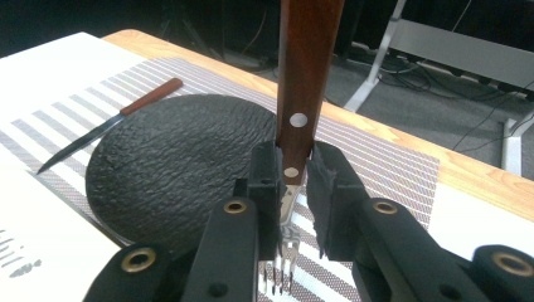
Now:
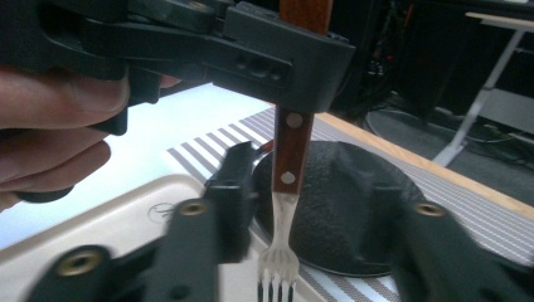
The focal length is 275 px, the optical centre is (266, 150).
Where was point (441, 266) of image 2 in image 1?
on the gripper
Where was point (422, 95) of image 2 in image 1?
[339, 31]
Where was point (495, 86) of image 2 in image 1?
[401, 16]
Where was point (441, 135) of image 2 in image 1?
[359, 70]
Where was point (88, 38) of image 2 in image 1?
moved
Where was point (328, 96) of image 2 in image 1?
moved
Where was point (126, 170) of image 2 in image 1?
out of view
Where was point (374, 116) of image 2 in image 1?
hidden
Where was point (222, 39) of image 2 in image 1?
moved
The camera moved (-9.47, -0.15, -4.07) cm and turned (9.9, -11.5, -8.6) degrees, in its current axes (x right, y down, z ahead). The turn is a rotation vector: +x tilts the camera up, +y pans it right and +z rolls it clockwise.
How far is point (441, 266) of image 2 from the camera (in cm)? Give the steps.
Match in image 1: it moves with the camera, so can't triangulate
Depth ≈ 6.5 cm
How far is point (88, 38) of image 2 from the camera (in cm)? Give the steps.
Match in image 1: it moved, so can't triangulate
Depth ≈ 5.1 cm
